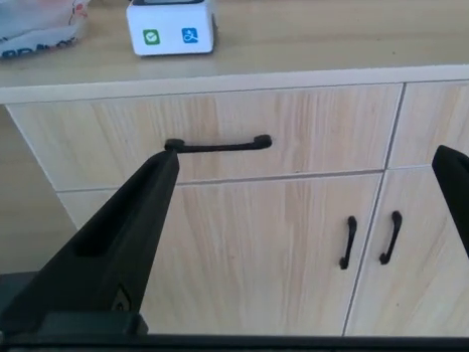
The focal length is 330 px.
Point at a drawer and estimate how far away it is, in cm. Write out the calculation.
Location: (95, 139)
Endpoints: (32, 148), (391, 127)
Span in the image = √((391 - 32)² + (148 - 127)²) = 360 px
Physical span ≈ 45.5 cm
Depth = focal length × physical span / span in the image = 330 × 45.5 / 360 = 41.7 cm
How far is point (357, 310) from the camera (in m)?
0.746
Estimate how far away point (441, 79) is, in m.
0.411
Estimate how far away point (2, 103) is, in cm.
35.8
